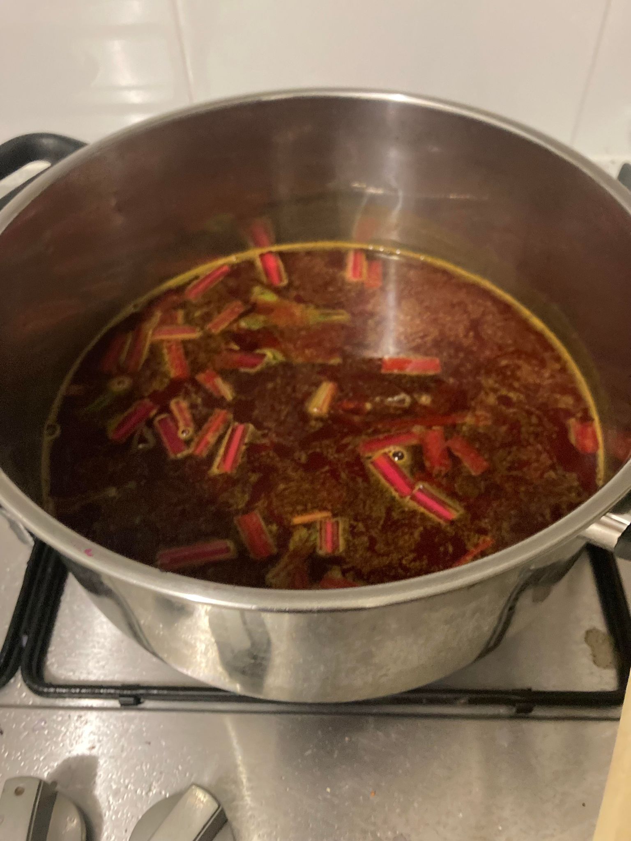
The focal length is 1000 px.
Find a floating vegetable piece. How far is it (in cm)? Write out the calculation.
Position in the image: (195, 555)
Edge pixels: (155, 563), (234, 548)
Size in the image = √((234 − 155)² + (563 − 548)²) = 80 px
Actual size ≈ 3.4 cm
Depth = focal length × actual size ÷ size in the image = 1000 × 3.4 ÷ 80 = 42.5 cm
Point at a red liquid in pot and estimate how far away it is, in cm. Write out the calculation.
Position in the image: (322, 423)
Edge pixels: (49, 431), (591, 410)
Size in the image = √((591 − 49)² + (431 − 410)²) = 542 px
Actual size ≈ 25.6 cm
Depth = focal length × actual size ÷ size in the image = 1000 × 25.6 ÷ 542 = 47.2 cm
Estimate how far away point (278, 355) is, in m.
0.50
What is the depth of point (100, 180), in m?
0.46
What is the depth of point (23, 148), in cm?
44.5
